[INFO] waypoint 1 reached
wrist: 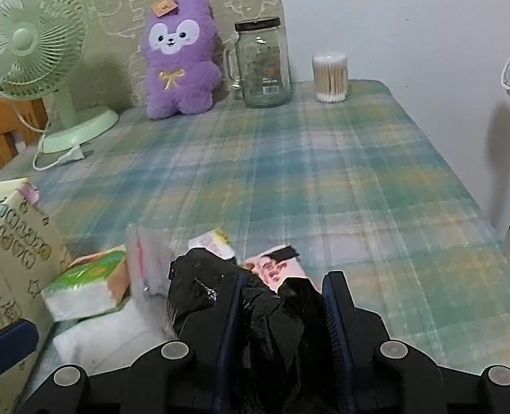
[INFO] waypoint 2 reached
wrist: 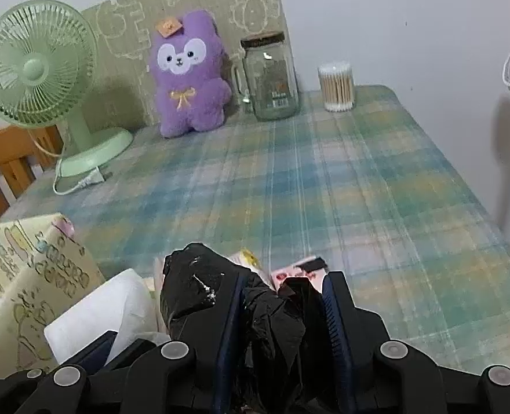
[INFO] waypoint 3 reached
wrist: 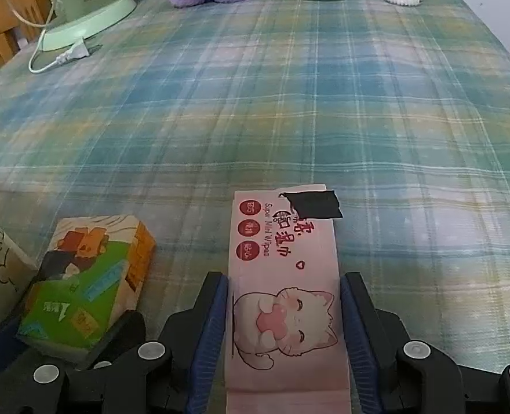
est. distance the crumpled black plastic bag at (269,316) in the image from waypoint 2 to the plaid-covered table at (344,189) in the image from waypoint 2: 29.1 cm
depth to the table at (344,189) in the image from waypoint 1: 32.5 cm
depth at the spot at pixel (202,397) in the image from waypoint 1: 6.8 cm
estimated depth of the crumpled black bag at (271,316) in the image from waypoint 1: 9.1 cm
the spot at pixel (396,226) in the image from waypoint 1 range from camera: 26.8 cm
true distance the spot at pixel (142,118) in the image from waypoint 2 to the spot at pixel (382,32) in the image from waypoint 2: 51.0 cm
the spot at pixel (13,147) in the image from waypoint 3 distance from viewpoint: 27.5 cm
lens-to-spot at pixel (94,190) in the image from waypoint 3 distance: 21.8 cm
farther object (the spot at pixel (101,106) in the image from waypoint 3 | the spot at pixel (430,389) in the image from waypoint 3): the spot at pixel (101,106) in the image from waypoint 3
